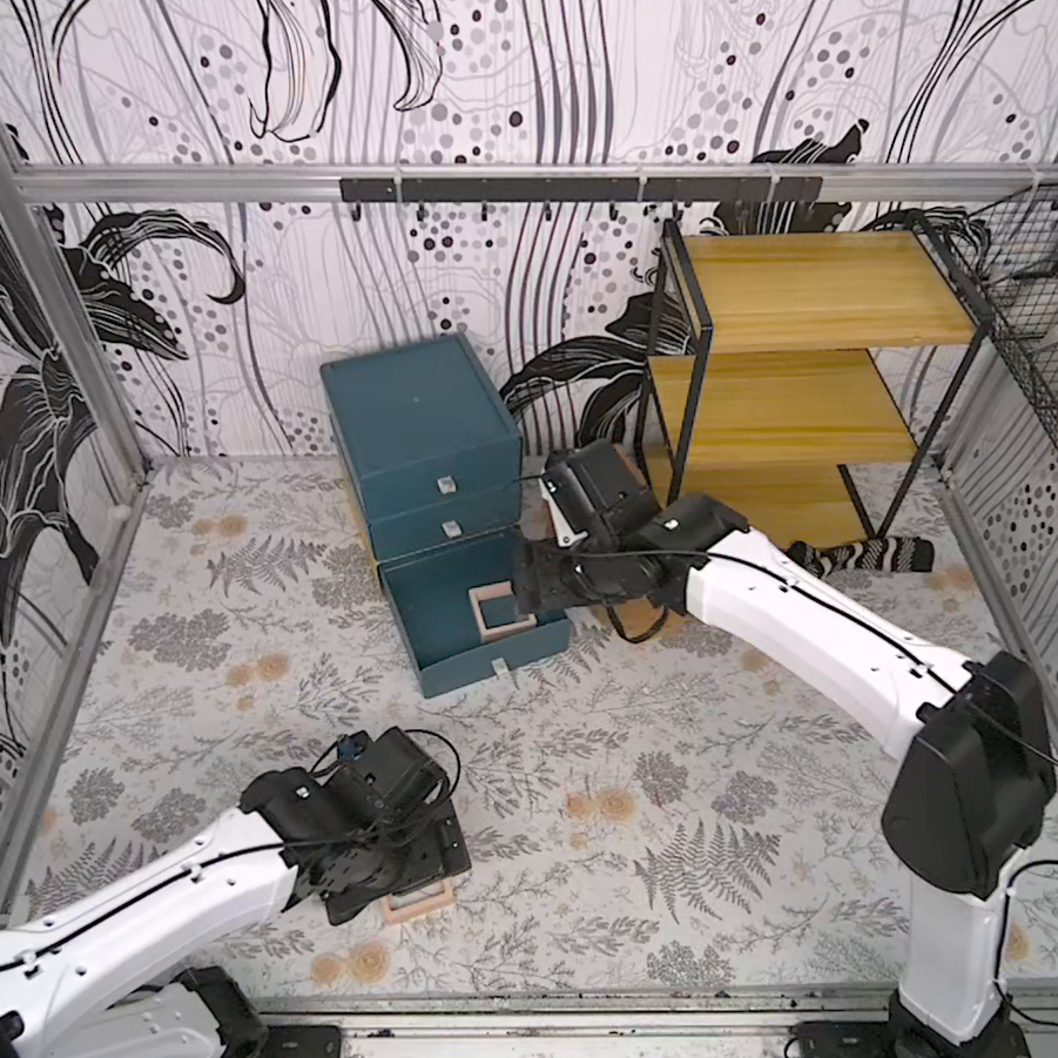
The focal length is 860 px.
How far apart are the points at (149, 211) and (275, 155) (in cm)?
17.0
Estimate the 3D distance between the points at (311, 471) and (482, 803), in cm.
55.8
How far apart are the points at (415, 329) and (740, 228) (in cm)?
41.7
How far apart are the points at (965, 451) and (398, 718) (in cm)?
88.8
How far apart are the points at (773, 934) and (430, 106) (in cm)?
90.1
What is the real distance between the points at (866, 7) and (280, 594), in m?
0.901
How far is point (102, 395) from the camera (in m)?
1.158
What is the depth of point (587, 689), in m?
1.006
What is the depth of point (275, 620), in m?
1.070
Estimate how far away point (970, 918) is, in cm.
54.7
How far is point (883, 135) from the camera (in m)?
0.926
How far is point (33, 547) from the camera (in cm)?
102.7
